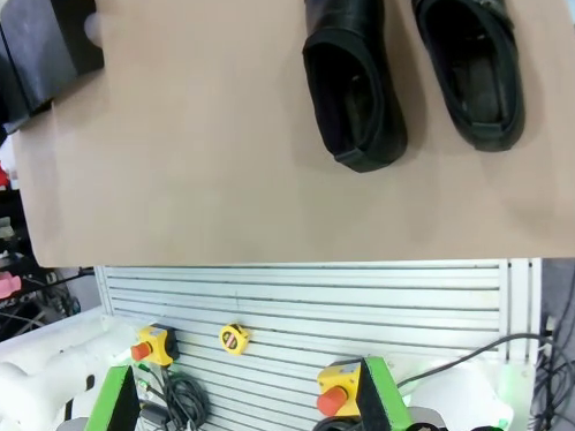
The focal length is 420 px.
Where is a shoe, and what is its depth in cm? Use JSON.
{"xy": [349, 81], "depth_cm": 39.0}
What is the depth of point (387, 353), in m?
0.614
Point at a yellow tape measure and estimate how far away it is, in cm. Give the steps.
Pixel: (234, 338)
Opposite edges: (221, 329), (246, 347)
Span in pixels = sqrt((246 - 221)^2 + (347 - 329)^2) = 31 px
Physical span: about 6.1 cm
Distance = focal length * physical span / span in pixels = 420 * 6.1 / 31 = 82.6 cm
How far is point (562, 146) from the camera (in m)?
0.296
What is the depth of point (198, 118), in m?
0.569
